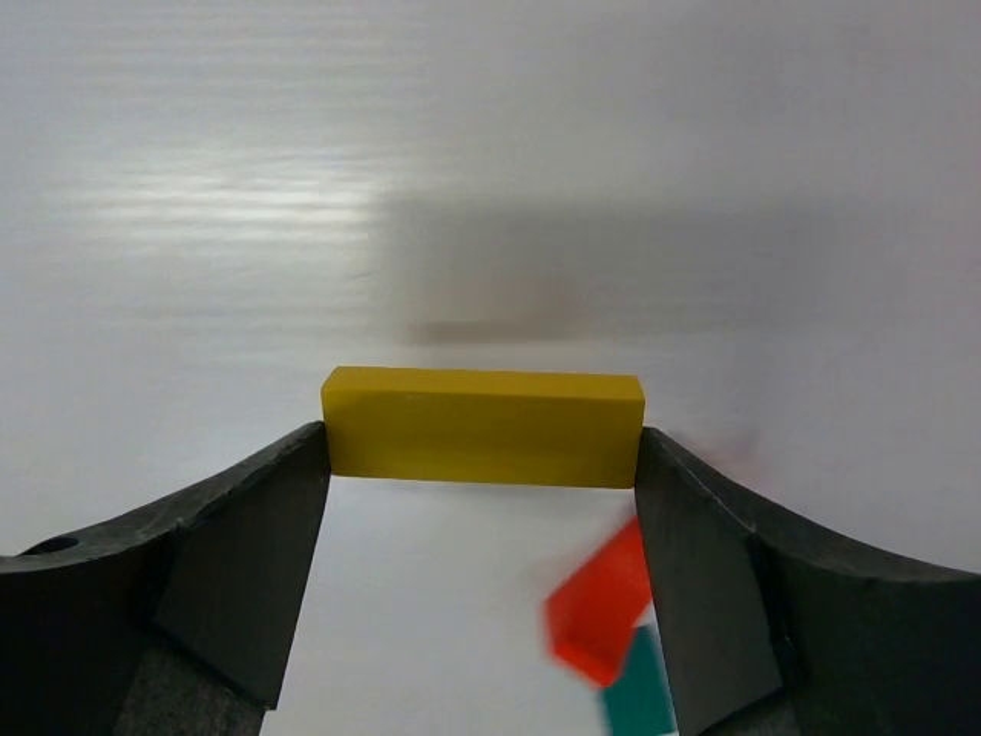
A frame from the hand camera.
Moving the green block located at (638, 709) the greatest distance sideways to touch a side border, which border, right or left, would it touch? Left.
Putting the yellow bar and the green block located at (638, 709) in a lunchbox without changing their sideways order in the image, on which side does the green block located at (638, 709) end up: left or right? Right.
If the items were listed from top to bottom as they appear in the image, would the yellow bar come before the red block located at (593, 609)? Yes.
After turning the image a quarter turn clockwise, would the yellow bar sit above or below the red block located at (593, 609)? Above.
